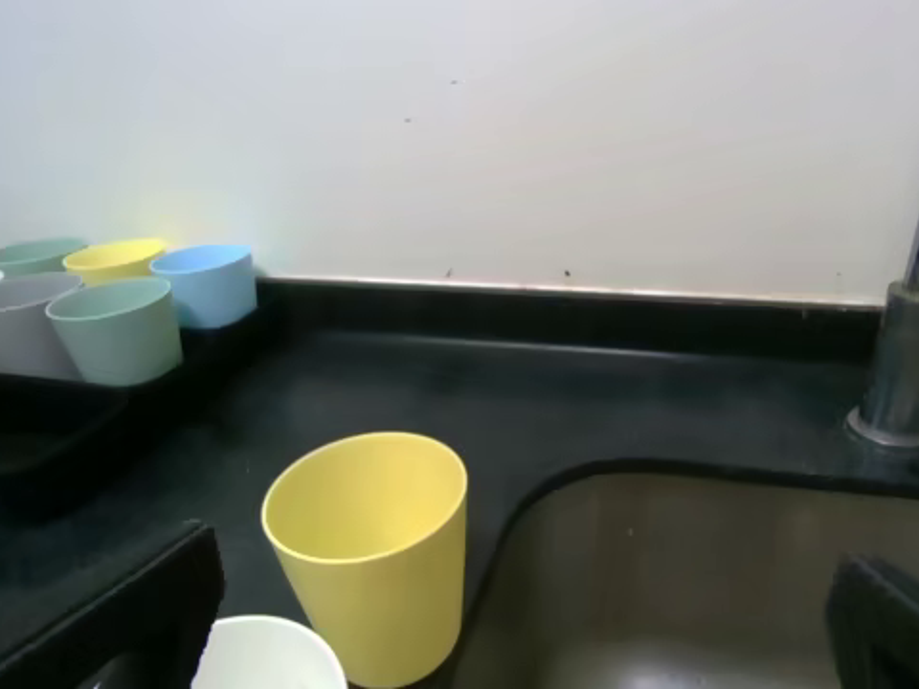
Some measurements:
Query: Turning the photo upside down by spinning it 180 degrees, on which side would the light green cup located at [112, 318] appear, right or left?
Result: right
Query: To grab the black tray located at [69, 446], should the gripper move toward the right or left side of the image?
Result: left
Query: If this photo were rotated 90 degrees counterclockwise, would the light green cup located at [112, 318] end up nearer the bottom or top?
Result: bottom
